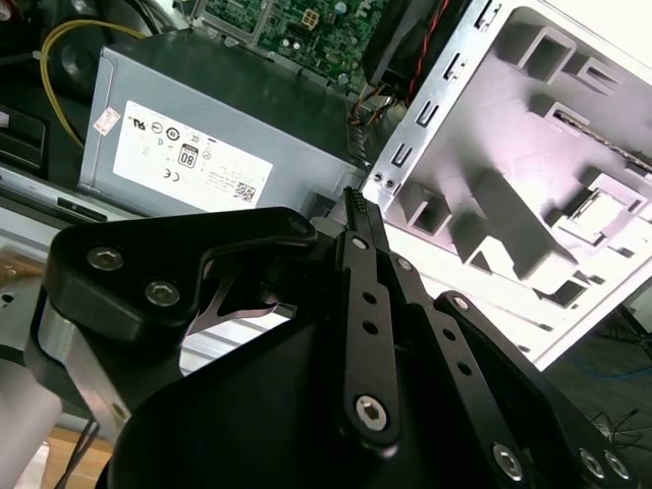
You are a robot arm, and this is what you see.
The estimated distance from the case wall near (433, 116) to the power supply near (235, 97) is 103 millimetres.
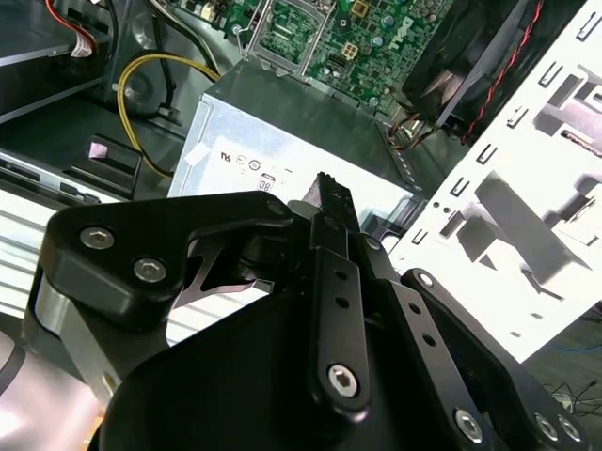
The estimated distance from point (482, 233) to point (108, 85) is 397 millimetres.
